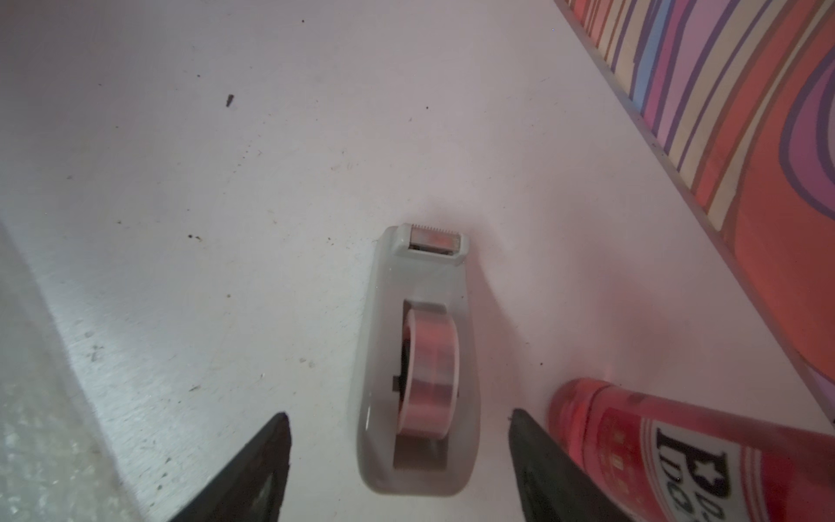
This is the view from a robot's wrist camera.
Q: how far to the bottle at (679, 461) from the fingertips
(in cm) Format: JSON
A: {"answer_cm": 10.5}
